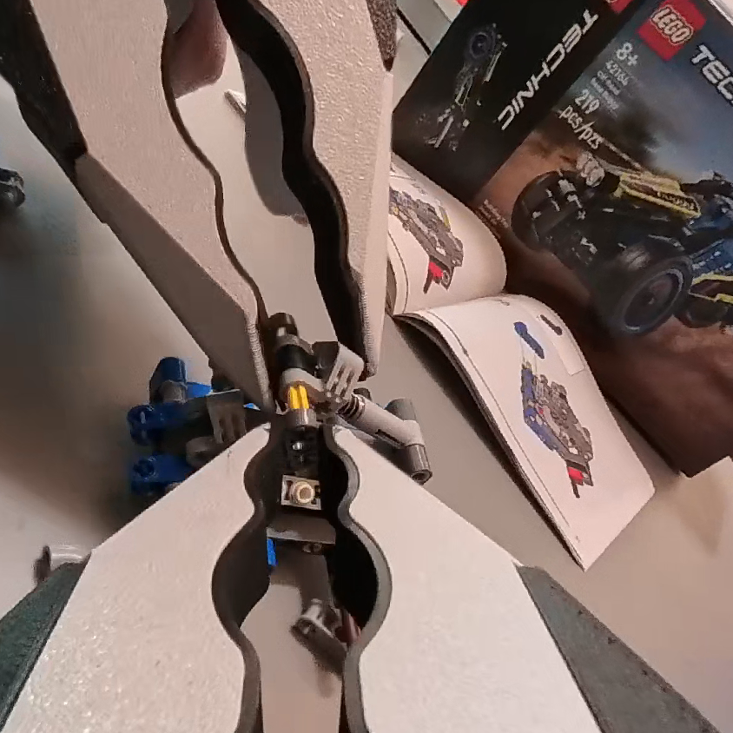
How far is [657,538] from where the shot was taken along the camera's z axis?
337 mm

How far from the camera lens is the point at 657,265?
0.370 m

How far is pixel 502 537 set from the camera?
0.262 metres

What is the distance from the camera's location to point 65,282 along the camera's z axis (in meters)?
0.211

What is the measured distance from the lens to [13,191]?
0.213 meters

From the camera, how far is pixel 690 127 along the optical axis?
352 millimetres

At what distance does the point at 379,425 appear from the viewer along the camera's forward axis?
173 mm
